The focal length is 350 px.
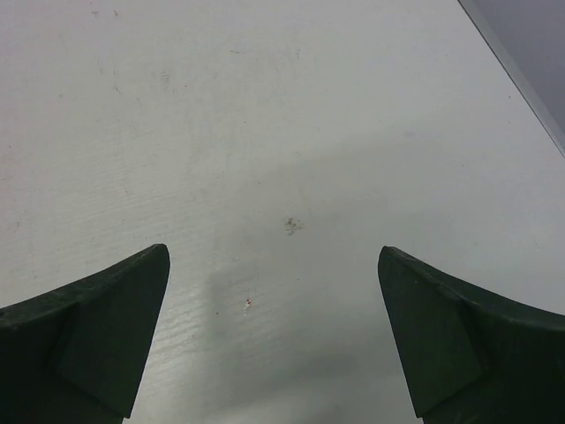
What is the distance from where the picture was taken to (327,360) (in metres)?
0.18

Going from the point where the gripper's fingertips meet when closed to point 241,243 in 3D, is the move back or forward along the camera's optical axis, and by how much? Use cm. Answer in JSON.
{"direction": "forward", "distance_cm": 5.7}

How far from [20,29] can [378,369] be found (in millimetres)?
348

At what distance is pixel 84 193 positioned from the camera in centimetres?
21.8

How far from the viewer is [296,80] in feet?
0.81

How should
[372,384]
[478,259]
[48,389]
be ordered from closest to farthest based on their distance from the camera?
[48,389]
[372,384]
[478,259]

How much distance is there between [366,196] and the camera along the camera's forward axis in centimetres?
21.5

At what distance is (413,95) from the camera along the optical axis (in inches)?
9.46

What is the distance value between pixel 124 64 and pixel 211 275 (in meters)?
0.17

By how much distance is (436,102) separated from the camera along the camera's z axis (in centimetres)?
23.8

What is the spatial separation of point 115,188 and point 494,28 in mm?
328

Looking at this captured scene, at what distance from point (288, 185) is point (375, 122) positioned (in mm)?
75

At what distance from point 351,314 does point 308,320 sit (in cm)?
2.4

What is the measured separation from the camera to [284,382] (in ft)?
0.59

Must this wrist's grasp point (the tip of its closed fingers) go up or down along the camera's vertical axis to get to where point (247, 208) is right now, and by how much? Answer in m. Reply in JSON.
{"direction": "up", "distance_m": 0.020}

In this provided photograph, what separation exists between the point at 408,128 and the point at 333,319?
134mm

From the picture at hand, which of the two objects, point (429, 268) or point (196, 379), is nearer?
point (429, 268)

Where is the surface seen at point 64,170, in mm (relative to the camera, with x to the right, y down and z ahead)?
(-141, -26, 224)

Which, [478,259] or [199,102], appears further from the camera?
[199,102]

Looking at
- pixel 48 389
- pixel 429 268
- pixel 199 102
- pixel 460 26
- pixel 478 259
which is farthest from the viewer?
pixel 460 26

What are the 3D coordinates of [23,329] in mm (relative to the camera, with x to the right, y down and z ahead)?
(-48, 22, 65)

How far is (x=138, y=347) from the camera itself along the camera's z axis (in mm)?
117

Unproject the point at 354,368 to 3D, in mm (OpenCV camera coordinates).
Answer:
(39, 83, 181)

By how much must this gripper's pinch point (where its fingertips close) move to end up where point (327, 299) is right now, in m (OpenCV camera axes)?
(0.029, 0.031, 0.045)

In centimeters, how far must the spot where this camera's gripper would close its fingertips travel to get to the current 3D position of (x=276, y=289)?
5.4

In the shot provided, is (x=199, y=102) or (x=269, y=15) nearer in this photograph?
(x=199, y=102)

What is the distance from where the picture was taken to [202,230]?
209mm
